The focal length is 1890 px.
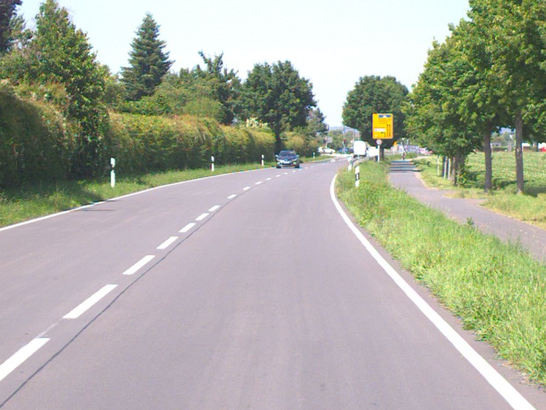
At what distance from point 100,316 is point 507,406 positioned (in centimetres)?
657

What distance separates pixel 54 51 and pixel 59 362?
182 ft

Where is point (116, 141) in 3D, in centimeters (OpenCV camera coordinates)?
(-612, -245, 7397)

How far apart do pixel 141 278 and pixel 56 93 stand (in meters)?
42.4

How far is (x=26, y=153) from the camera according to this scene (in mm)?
50157

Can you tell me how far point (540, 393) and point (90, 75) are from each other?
187 ft

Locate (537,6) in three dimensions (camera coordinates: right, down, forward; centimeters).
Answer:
(749, -557, 5334)

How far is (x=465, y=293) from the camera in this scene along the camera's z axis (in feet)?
62.4

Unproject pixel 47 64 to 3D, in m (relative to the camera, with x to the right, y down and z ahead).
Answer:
(-8.13, -5.02, 68.21)

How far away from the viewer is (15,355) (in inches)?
548

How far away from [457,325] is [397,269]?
26.6 ft

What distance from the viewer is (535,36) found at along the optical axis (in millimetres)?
53560

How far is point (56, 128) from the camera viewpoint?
55.3 metres

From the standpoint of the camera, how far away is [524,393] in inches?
473

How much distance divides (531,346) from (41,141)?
132 feet

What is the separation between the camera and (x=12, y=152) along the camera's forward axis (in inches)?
1937

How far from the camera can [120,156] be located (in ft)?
247

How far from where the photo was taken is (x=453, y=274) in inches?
834
